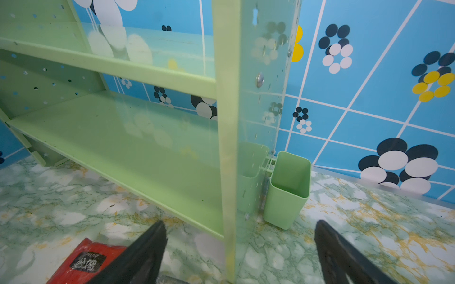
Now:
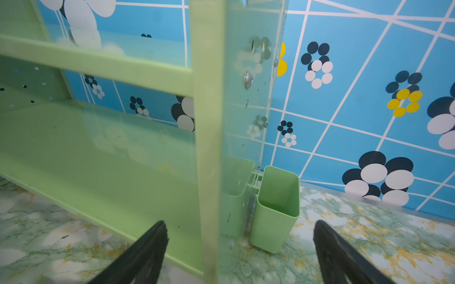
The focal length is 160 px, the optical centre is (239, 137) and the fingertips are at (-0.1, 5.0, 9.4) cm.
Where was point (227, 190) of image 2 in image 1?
[242, 172]
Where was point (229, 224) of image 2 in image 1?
[244, 199]
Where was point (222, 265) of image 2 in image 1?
[238, 236]
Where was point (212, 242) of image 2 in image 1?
[230, 217]
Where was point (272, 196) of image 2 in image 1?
[285, 179]
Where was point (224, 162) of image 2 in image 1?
[240, 150]
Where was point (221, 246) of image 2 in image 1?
[238, 220]
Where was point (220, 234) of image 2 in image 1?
[237, 210]
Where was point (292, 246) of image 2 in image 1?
[303, 225]
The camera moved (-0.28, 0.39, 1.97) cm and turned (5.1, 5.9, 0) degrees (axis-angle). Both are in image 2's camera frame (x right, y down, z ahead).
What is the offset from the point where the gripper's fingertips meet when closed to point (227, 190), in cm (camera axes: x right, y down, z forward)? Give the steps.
Same point in image 1: (242, 172)
Lens distortion: small
Corrected for the turn = (242, 172) rotated by (-5.1, -5.9, 0) degrees = (225, 187)
Parallax in y = 187 − 190 = -3 px, too small to triangulate
Depth ≈ 10.0 cm
Right of the camera = (x − centre x) × depth / focal length = (227 − 239) × 10.0 / 160 = -0.8 cm
Down from the camera = (y − centre y) × depth / focal length = (190 − 137) × 10.0 / 160 = 3.3 cm
From the fingertips = (right, down, depth) − fingertips = (-0.8, 3.3, 10.0) − (-0.1, 5.0, 9.4) = (-0.7, -1.7, 0.6) cm
Would the fingertips close on that exact spot? maybe
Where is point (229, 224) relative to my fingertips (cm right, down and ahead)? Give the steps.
Same point in image 1: (244, 199)
Lens distortion: small
Corrected for the turn = (244, 199) rotated by (-5.1, -5.9, 0) degrees = (227, 216)
Parallax in y = 216 − 224 = -8 px, too small to triangulate
Depth ≈ 12.6 cm
Right of the camera ≈ -0.8 cm
Down from the camera ≈ 6.5 cm
From the fingertips = (right, down, depth) − fingertips = (-0.8, 6.5, 12.6) − (-0.1, 5.0, 9.4) = (-0.7, 1.5, 3.2) cm
Would the fingertips close on that exact spot? no
